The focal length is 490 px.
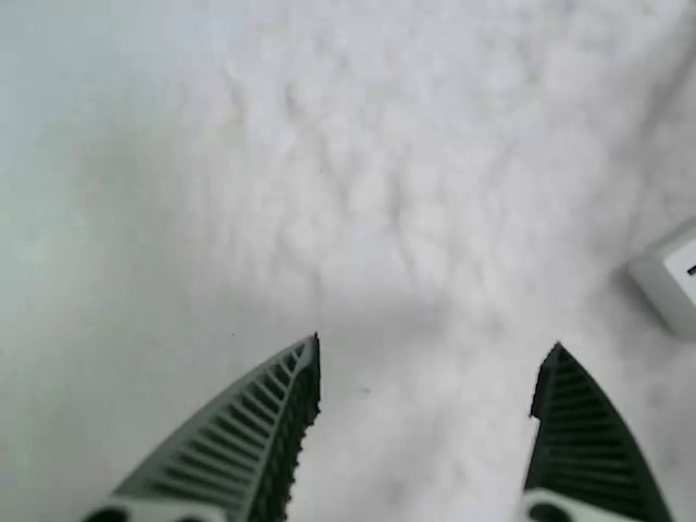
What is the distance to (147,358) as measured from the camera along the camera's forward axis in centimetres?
15.9

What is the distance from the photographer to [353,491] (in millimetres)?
146

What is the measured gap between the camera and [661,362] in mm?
135

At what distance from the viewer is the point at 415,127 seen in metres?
0.149

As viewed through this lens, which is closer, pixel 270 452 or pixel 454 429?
pixel 270 452

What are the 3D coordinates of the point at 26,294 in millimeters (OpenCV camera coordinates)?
(-105, 13, 167)

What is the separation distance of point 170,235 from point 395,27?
96mm

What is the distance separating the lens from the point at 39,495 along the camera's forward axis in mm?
163

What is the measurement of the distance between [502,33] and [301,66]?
61 millimetres

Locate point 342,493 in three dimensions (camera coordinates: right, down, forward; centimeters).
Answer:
(0.1, 7.0, 14.7)

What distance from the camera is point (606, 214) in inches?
5.47

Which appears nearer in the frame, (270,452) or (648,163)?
(270,452)

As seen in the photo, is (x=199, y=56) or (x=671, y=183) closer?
(x=671, y=183)

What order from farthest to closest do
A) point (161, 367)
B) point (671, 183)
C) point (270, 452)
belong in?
point (161, 367), point (671, 183), point (270, 452)

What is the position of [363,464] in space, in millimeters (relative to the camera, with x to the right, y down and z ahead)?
(8, 62, 146)

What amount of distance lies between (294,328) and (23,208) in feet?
0.337

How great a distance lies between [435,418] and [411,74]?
0.335ft

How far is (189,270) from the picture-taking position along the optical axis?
158 millimetres

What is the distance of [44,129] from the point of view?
0.169 metres

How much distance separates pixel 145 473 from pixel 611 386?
12.0cm

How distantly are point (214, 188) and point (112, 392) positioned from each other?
0.241 feet

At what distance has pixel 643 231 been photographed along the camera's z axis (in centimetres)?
13.7

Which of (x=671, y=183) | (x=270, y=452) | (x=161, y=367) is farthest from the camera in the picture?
(x=161, y=367)
